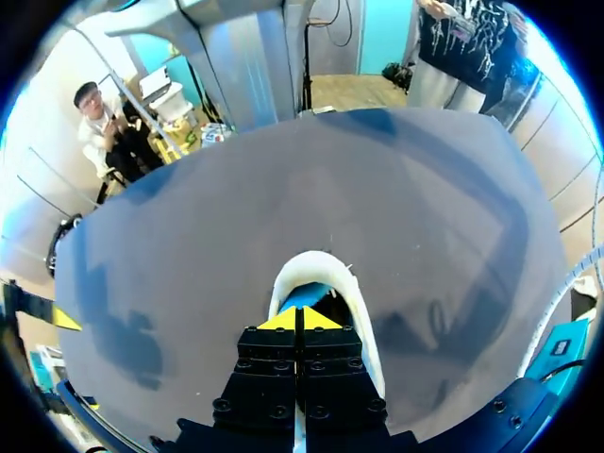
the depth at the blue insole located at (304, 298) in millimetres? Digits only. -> 134
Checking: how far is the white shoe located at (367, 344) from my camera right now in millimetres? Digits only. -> 109
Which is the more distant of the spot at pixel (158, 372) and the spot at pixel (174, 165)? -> spot at pixel (174, 165)
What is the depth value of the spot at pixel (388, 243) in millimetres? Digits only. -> 232
